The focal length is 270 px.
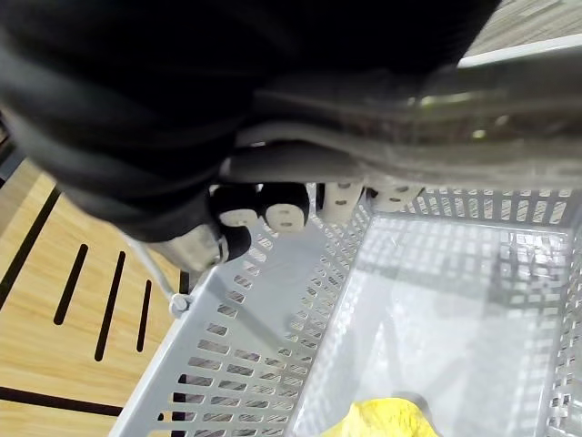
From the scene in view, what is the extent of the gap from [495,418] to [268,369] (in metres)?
0.187

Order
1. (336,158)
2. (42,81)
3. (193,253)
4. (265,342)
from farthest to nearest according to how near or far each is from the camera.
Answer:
(265,342)
(193,253)
(336,158)
(42,81)

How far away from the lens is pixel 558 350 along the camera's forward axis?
220mm

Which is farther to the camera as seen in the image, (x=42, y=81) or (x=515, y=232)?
(x=515, y=232)

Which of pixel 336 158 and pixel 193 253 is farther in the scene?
pixel 193 253

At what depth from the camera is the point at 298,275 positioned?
0.263 m

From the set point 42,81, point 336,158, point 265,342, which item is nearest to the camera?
point 42,81

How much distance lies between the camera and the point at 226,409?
0.710 ft

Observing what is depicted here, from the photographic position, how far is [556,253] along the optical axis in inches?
10.00

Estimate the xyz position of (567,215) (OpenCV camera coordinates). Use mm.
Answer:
(260, -13, 251)

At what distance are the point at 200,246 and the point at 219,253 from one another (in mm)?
13

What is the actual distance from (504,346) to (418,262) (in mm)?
103

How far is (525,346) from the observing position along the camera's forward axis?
0.763 ft

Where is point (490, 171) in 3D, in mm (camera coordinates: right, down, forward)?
(39, -11, 52)

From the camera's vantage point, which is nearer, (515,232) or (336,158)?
(336,158)

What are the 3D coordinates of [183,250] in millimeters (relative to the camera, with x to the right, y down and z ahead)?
(-32, 7, 87)

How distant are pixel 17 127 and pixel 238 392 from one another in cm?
23.1

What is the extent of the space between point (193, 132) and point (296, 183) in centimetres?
4.1

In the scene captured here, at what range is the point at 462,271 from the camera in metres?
0.285

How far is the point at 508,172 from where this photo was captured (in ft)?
0.169

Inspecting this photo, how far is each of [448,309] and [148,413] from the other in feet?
0.874

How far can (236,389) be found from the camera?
0.221m

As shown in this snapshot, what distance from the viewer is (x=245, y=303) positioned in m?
0.212
